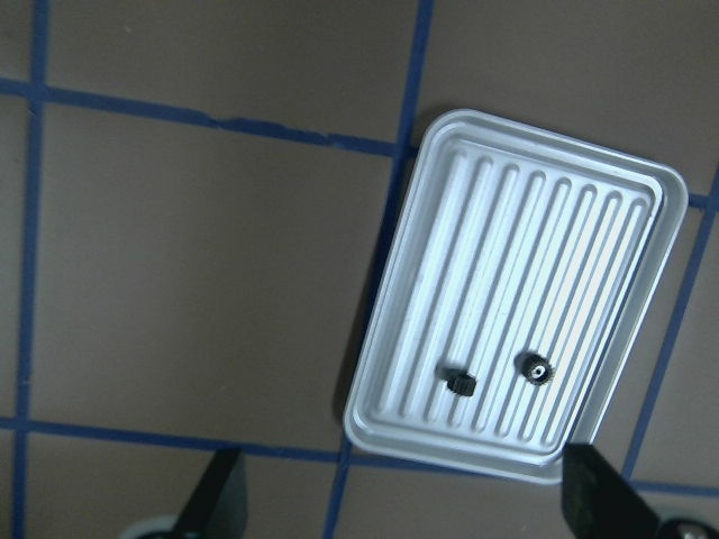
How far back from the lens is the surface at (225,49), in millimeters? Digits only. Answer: 336
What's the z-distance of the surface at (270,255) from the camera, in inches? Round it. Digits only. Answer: 15
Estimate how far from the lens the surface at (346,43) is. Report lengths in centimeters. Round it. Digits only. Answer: 34
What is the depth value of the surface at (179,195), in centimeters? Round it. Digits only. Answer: 35
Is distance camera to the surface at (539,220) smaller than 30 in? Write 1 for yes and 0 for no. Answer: 1
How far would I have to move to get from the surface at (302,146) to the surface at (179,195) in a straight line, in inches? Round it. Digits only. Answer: 4
